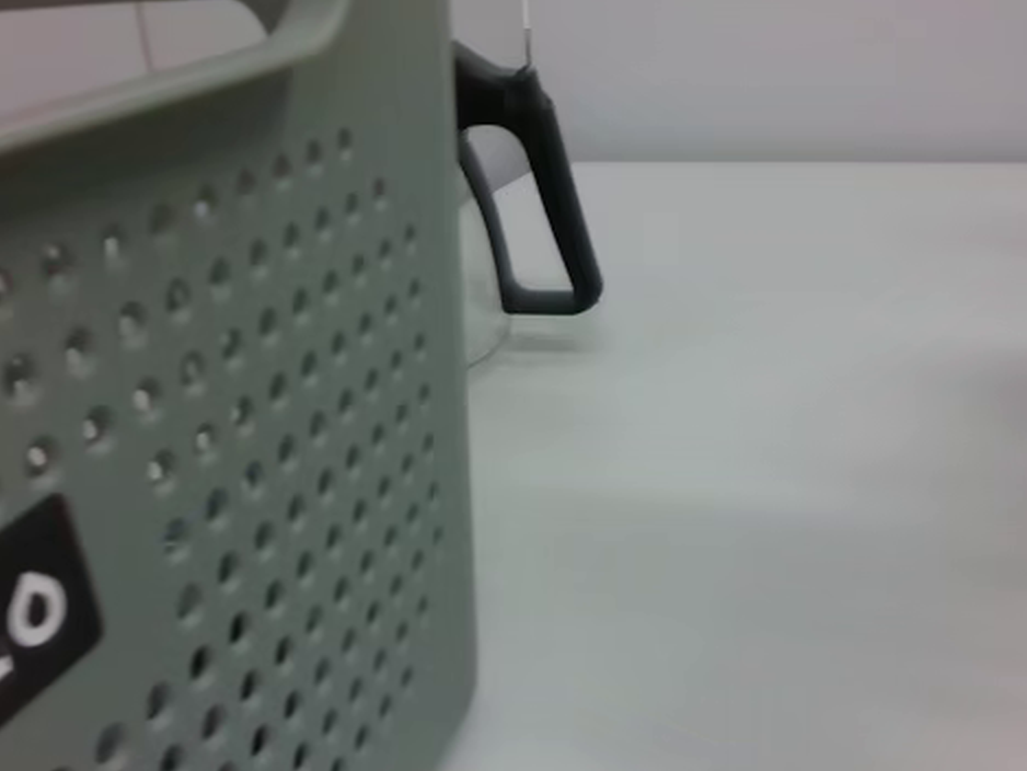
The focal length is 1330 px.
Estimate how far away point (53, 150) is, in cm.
15.0
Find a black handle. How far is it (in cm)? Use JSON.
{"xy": [500, 95], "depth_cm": 47.6}
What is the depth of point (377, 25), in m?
0.216
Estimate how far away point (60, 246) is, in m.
0.156
